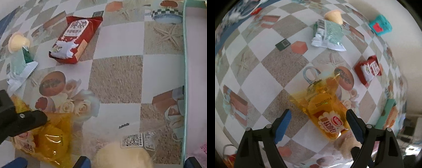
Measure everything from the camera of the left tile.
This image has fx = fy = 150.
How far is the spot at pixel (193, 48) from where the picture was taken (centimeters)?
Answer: 15.6 centimeters, roughly.
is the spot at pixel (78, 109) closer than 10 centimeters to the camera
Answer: no
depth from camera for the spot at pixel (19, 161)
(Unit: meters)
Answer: About 0.176 meters from the camera.
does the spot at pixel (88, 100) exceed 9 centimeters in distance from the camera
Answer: yes
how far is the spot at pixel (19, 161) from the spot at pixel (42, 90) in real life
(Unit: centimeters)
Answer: About 10.9 centimeters, straight-line.
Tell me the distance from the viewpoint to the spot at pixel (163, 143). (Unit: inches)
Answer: Estimated at 5.2 inches.
